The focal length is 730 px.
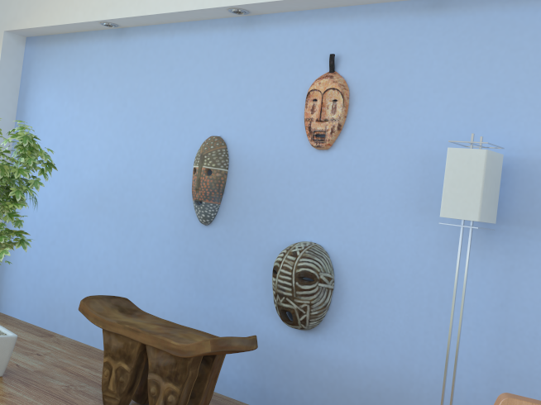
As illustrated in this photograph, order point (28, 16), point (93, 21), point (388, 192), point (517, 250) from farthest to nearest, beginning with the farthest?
1. point (28, 16)
2. point (93, 21)
3. point (388, 192)
4. point (517, 250)

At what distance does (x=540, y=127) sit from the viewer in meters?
3.18

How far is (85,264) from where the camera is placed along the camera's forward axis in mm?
5092

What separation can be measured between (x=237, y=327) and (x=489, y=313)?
1.47 meters

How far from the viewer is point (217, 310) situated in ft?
14.0

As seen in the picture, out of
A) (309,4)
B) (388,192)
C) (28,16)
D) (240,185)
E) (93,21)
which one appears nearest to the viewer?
(388,192)

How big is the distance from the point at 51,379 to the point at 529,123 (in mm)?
2811

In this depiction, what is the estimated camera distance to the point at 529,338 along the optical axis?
124 inches

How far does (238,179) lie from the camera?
4252 millimetres

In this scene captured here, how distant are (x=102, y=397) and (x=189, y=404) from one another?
1.53ft

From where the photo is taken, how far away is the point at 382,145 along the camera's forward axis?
12.0 ft

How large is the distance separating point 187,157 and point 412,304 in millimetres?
1743

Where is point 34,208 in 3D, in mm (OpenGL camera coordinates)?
(-1802, -47, -5542)

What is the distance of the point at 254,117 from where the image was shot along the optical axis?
421 cm

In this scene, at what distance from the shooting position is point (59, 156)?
212 inches

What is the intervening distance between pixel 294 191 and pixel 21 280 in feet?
8.76

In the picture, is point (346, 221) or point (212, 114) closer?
point (346, 221)

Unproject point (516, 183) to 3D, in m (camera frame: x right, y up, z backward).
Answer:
(1.07, 0.08, -3.23)

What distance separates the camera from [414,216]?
353 centimetres

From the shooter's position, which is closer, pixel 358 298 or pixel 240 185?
pixel 358 298

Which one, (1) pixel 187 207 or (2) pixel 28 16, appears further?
(2) pixel 28 16

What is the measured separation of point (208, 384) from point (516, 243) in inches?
61.3

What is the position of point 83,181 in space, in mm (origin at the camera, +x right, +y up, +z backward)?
(-1329, 150, -5178)
